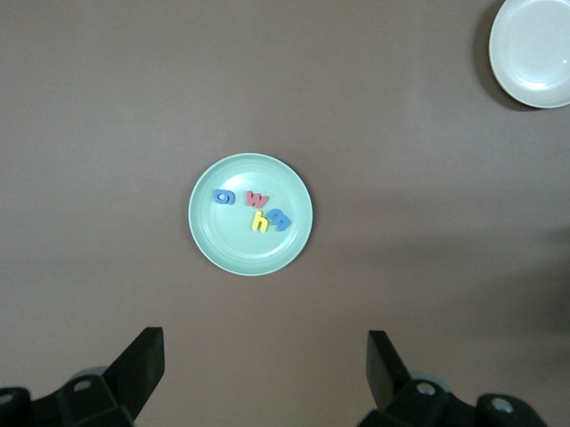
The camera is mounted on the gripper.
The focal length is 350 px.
### how wide the green plate @ (x=249, y=256) is?
A. 0.108 metres
B. 0.704 metres
C. 0.376 metres
D. 0.201 metres
D

### Between the green plate @ (x=249, y=256) and the cream plate @ (x=533, y=48), what's the distance?
A. 0.076 metres
B. 0.574 metres
C. 0.293 metres
D. 0.150 metres
B

